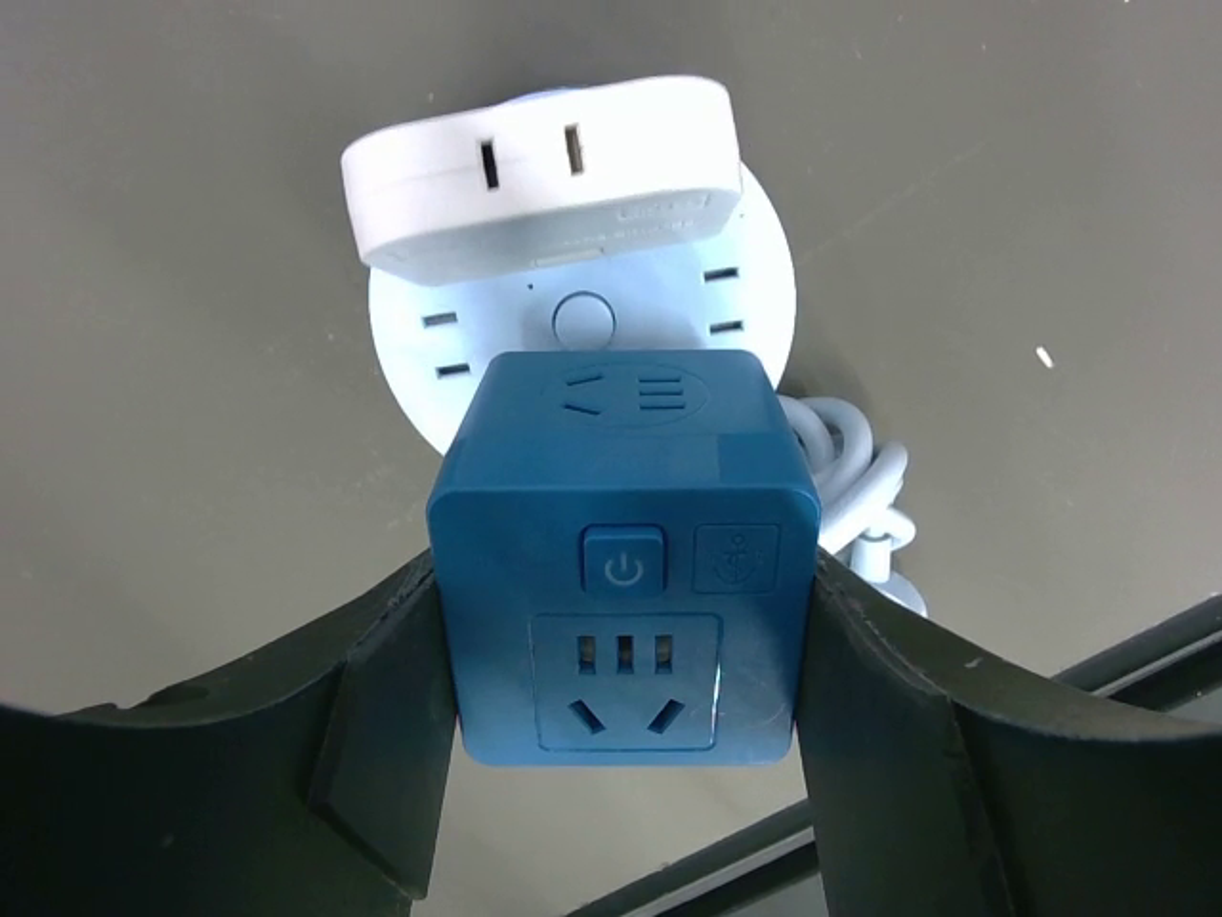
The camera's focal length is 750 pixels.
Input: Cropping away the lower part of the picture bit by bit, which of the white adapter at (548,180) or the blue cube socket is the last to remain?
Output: the white adapter
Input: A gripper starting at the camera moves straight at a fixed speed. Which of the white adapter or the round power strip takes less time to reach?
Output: the white adapter
